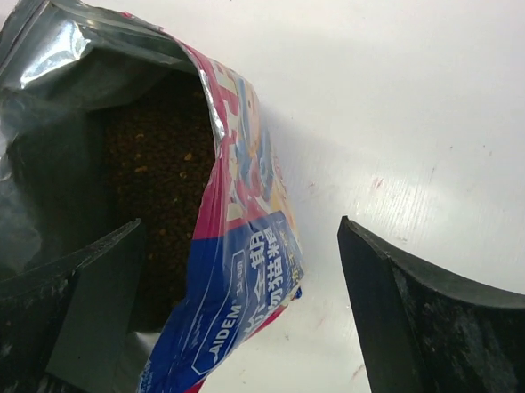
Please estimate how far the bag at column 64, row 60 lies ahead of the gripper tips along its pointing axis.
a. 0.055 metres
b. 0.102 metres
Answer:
b.
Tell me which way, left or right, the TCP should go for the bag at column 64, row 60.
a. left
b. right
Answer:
a.
